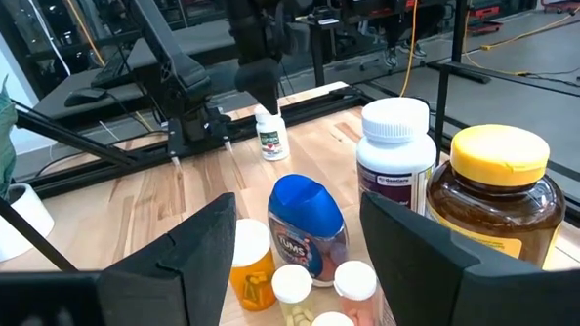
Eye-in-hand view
1. If the blue-capped bottle at x=305, y=218 were spun around to face directly away from the white bottle at x=396, y=149, which side of the picture would it be facing, left or right?
A) left
B) right
A
2. When pixel columns are numbered from the left, which object has the smaller column index, the white cap at x=394, y=115 or the blue-capped bottle at x=305, y=218?
A) the blue-capped bottle
B) the white cap
A
3. Which of the yellow cap at x=498, y=153 or the white bottle at x=396, y=149 could the wrist camera touch with a longer straight move?
A) the yellow cap
B) the white bottle
B
4. To drag a cursor across this photo from the white bottle at x=396, y=149 to the yellow cap at x=498, y=153, which way would you move the mouse, left or right?
A) right
B) left
A
5. Does reaching the yellow cap at x=498, y=153 with the camera take a longer move than reaching the white bottle at x=396, y=149?
A) yes
B) no
B
6. Would a leftward swipe starting at the yellow cap at x=498, y=153, as seen by the camera, head toward the white cap at x=394, y=115?
A) no
B) yes
B
